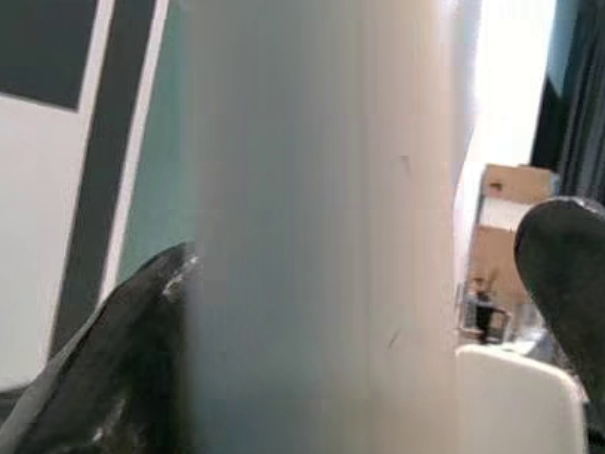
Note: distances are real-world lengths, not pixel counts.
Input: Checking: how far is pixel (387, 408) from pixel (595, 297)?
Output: approximately 31 mm
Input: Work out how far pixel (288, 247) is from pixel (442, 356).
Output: approximately 27 mm
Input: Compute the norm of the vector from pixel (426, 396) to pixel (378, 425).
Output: approximately 8 mm
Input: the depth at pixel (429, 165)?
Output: approximately 72 mm
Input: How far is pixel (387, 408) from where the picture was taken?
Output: approximately 69 mm
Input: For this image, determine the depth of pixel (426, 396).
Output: approximately 73 mm
